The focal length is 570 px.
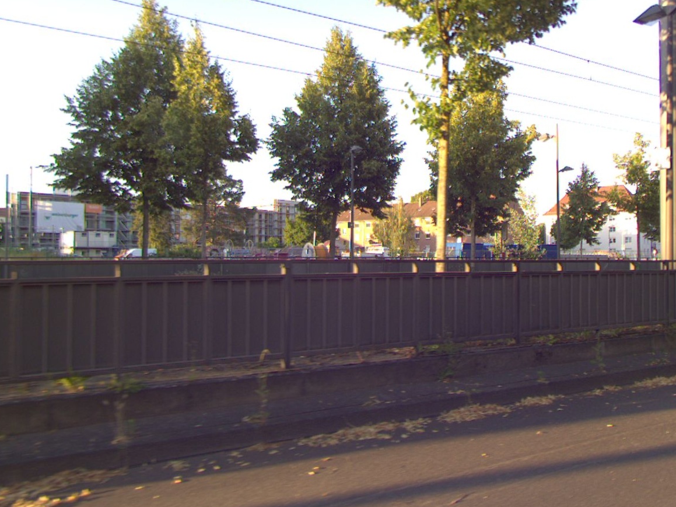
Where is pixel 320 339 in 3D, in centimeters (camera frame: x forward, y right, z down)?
(547, -16, 78)

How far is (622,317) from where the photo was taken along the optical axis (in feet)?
24.5

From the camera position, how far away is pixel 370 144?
28943 mm

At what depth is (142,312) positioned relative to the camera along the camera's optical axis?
4767mm

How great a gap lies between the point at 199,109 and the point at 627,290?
12.0 metres

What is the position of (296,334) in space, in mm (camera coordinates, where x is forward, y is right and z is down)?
(5362, -378, 718)

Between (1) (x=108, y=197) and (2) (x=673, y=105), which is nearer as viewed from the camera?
(2) (x=673, y=105)

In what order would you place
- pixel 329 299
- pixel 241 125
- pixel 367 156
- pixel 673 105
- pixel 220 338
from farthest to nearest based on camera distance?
pixel 367 156 > pixel 241 125 > pixel 673 105 > pixel 329 299 > pixel 220 338

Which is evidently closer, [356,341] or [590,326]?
[356,341]

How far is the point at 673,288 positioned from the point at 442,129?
4254mm

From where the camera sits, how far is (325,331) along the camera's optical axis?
548 centimetres

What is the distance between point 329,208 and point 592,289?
2386 cm

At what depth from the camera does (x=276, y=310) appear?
5249 mm

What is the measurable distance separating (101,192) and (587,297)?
79.5 feet

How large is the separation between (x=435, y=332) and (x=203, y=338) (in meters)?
2.49

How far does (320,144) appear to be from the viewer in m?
28.2

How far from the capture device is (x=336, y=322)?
218 inches

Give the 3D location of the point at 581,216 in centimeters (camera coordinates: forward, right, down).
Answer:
(4194, 1825, -263)

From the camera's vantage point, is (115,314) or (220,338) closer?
(115,314)

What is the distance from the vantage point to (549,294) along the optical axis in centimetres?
687

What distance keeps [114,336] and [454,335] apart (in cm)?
340

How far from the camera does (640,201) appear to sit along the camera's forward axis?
85.6 feet

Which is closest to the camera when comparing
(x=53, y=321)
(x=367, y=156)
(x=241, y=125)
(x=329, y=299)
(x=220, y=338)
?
(x=53, y=321)
